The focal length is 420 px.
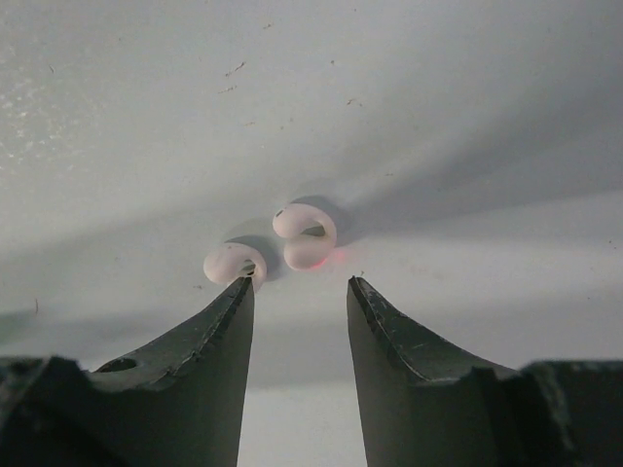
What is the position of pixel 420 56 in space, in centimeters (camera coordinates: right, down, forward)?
(3.2, -5.2, 12.3)

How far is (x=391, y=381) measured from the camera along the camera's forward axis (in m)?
0.075

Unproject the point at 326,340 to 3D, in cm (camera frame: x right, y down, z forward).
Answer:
(0.8, 5.5, 21.6)

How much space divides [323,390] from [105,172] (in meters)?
0.171

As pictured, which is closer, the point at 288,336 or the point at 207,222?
the point at 207,222

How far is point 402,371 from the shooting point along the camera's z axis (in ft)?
0.227

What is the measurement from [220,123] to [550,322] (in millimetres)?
171

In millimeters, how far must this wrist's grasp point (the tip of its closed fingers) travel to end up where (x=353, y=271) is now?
40

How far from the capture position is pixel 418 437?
0.061 metres

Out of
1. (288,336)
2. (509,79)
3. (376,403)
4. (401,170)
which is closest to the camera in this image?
(376,403)

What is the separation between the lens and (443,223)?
0.162 m

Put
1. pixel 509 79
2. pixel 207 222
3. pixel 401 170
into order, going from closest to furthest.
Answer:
1. pixel 509 79
2. pixel 401 170
3. pixel 207 222

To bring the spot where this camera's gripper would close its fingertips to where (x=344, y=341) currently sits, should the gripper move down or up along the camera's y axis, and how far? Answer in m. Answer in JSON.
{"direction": "down", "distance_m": 0.037}

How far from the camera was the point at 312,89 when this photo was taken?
13.1 cm

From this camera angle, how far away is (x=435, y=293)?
0.188 meters

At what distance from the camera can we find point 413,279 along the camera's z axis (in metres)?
0.183

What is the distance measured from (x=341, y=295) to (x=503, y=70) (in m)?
0.111

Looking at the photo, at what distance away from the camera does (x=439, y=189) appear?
15.2 cm

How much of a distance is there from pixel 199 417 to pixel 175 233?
0.386 ft

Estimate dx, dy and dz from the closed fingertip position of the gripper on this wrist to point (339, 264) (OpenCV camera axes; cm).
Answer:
(1.6, -0.5, 3.1)

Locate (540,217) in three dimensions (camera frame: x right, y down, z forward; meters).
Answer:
(0.085, -0.006, 0.157)

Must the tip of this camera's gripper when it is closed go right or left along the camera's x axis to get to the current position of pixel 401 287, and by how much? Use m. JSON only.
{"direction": "right", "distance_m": 0.044}

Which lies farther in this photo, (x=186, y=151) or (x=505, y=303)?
(x=505, y=303)

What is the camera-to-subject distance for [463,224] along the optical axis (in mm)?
162

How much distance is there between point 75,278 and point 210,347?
150 millimetres

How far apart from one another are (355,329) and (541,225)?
88 millimetres

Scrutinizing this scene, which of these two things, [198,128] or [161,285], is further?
[161,285]
